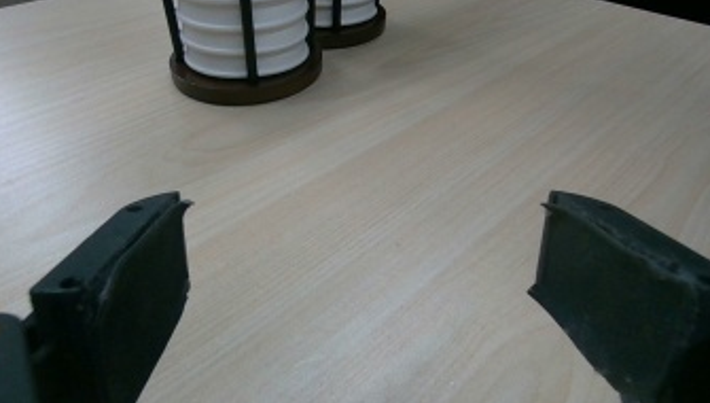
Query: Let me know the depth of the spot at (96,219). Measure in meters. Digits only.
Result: 0.210
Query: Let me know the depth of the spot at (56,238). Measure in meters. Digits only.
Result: 0.200
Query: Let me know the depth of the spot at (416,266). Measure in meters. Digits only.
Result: 0.197
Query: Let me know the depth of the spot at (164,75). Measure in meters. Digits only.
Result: 0.319
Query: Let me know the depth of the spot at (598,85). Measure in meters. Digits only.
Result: 0.323
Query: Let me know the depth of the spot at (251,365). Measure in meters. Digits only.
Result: 0.160
